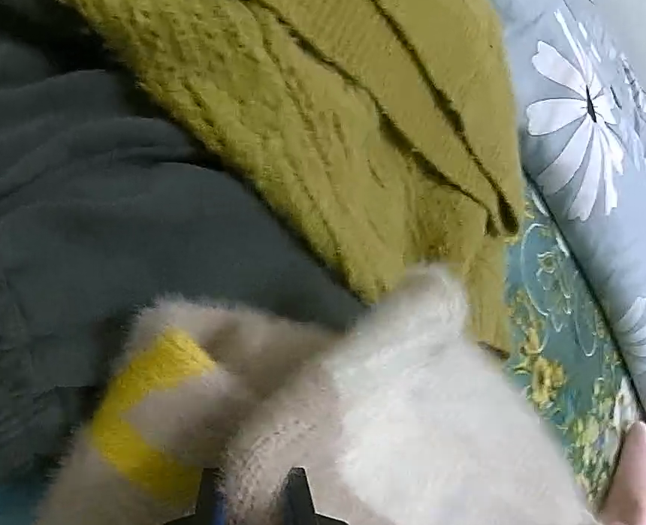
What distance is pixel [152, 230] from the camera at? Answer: 6.6 in
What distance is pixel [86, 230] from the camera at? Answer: 6.0 in
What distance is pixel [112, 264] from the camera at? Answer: 6.1 in
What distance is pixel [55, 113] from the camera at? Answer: 6.1 in
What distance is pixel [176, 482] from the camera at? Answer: 4.8 in
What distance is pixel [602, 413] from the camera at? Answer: 20.3 in
